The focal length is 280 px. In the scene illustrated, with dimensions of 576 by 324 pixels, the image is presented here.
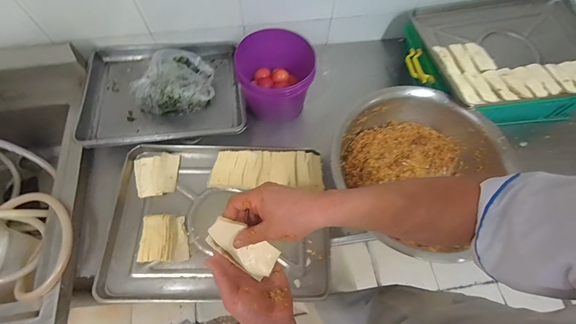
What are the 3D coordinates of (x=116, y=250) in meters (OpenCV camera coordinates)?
(-0.438, 0.226, 0.711)

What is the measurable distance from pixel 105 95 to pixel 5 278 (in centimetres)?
55.7

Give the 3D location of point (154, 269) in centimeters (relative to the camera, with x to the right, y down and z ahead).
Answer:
(-34.0, 27.2, 70.9)

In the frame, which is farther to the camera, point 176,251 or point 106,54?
point 106,54

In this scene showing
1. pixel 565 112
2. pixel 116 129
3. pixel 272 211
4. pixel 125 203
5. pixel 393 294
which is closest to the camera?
pixel 272 211

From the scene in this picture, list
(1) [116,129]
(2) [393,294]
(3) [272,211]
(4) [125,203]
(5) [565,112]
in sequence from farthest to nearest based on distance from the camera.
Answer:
(5) [565,112], (1) [116,129], (4) [125,203], (2) [393,294], (3) [272,211]

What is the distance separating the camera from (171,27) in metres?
0.92

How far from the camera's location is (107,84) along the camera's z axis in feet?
2.95

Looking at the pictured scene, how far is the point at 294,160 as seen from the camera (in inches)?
31.64

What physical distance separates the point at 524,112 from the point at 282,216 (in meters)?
1.01

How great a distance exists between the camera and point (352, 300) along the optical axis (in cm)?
81.2

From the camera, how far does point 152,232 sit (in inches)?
27.64

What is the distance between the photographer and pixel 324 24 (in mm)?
1006

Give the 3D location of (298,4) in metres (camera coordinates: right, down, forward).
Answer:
(0.034, -0.496, 0.878)

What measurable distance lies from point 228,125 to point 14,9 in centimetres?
65.6

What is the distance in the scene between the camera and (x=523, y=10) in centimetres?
95.7

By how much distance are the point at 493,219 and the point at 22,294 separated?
0.97m

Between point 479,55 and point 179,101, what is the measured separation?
93.3 centimetres

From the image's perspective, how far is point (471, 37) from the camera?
0.98 m

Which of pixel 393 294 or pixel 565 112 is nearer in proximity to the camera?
pixel 393 294

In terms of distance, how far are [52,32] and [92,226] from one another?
609 mm

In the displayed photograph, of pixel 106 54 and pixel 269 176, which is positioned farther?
pixel 106 54

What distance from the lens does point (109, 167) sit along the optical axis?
84.5 cm
